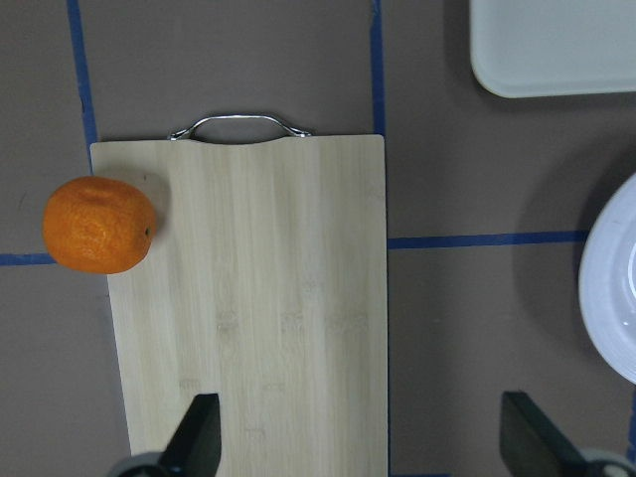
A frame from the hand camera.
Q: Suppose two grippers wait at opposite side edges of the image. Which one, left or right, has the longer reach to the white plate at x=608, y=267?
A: Left.
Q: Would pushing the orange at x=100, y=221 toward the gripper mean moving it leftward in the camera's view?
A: No.
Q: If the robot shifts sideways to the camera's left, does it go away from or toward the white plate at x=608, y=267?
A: Away from.
